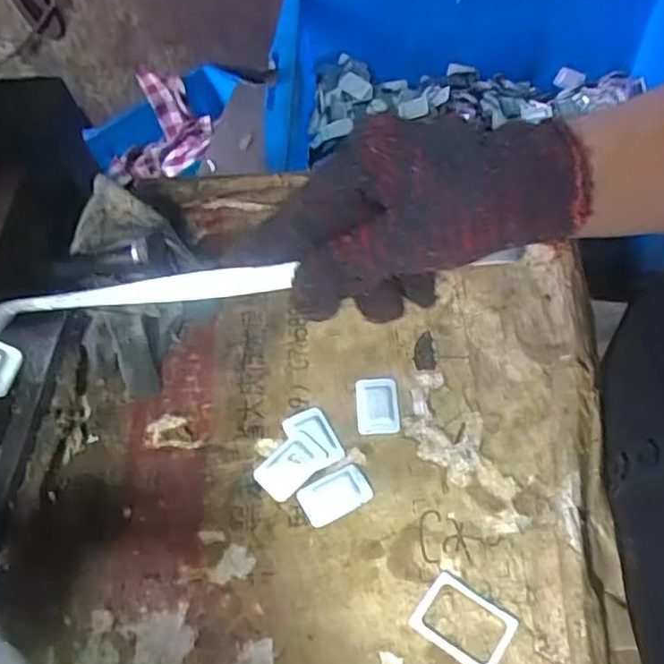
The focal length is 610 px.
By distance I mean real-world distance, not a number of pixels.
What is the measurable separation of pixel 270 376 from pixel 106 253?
14.2 cm

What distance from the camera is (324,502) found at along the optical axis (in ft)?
1.15

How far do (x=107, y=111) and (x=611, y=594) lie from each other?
1.70m

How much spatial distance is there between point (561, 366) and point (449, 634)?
17.1 centimetres

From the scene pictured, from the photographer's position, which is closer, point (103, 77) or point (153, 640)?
point (153, 640)

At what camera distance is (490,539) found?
331 millimetres

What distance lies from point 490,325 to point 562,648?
0.672 feet

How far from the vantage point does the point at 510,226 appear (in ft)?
0.96

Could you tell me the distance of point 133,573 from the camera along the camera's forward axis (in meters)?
0.34

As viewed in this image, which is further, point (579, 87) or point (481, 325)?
point (579, 87)

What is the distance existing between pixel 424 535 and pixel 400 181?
0.629 feet

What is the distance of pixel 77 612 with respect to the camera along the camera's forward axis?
1.081 feet

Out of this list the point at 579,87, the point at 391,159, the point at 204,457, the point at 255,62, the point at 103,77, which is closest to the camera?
the point at 391,159

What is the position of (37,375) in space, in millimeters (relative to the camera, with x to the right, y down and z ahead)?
(-183, 29, 398)

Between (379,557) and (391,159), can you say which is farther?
(379,557)

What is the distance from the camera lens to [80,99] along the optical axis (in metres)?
1.71

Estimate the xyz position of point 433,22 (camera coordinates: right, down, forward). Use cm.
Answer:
(13.2, -38.6, 82.2)

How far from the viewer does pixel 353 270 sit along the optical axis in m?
0.30

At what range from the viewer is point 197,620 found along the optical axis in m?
0.32

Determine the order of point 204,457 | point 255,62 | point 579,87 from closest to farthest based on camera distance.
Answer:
1. point 204,457
2. point 579,87
3. point 255,62

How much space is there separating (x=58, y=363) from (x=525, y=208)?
299 millimetres

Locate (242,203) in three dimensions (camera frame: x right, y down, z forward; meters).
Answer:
(-0.064, -0.092, 0.471)

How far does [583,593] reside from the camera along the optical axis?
0.27m
